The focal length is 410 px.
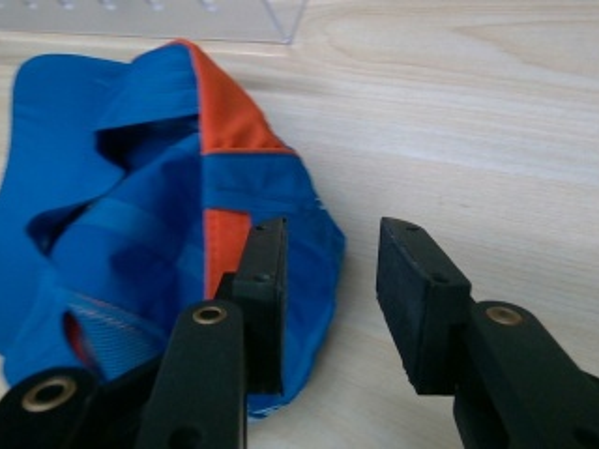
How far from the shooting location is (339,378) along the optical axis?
0.550 ft

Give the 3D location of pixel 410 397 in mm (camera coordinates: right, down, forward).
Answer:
(43, 67, 157)

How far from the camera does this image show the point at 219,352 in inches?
2.38

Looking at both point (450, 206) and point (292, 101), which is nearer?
point (450, 206)

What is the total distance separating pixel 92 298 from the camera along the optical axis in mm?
169

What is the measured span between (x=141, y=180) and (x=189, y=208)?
0.025 m

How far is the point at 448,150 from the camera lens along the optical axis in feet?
0.588

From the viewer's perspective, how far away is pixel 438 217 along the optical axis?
17.2 centimetres

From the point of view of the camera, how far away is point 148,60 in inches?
7.52

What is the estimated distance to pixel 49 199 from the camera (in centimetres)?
24.1

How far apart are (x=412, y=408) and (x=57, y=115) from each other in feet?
0.816

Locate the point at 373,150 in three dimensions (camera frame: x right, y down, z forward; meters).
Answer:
(0.035, -0.035, 0.192)

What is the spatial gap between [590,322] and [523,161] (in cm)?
6.6

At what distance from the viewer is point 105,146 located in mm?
225

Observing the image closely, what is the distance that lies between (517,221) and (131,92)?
0.602 ft
